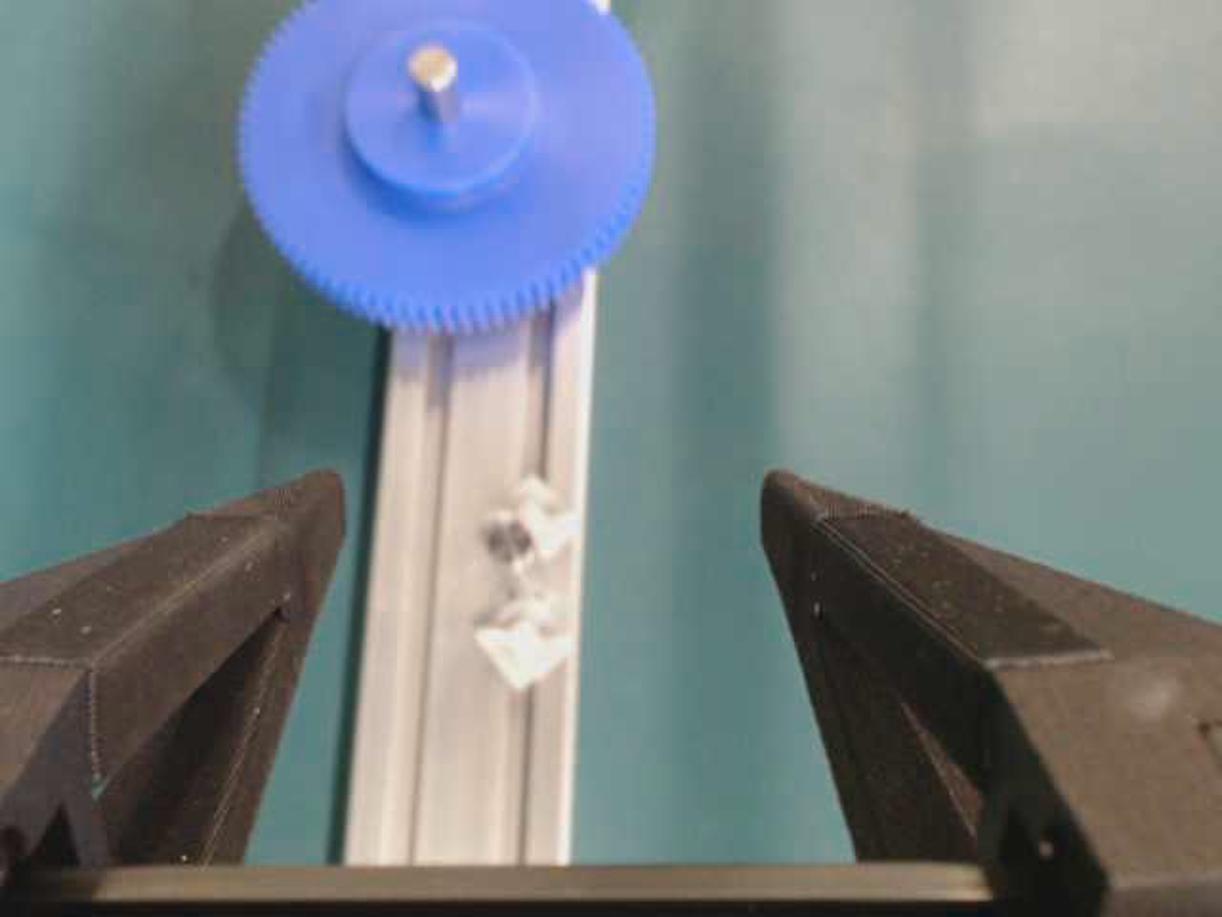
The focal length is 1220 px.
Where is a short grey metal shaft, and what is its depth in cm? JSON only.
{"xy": [434, 67], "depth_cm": 32.6}
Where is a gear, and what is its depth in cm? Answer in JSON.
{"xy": [451, 218], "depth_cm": 34.5}
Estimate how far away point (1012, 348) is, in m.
0.384
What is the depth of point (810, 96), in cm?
41.4
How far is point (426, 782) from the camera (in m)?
0.330
